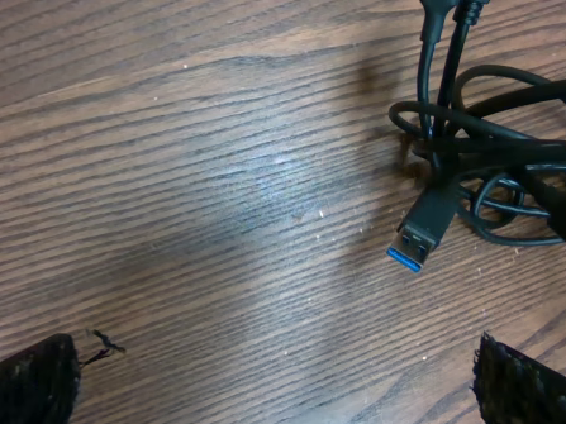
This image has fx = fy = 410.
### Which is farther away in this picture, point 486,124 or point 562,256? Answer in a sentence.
It's point 562,256.

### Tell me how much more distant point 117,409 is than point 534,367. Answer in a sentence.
Point 117,409 sits 8.7 cm further back.

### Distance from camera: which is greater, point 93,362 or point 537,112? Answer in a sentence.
Point 537,112 lies farther out.

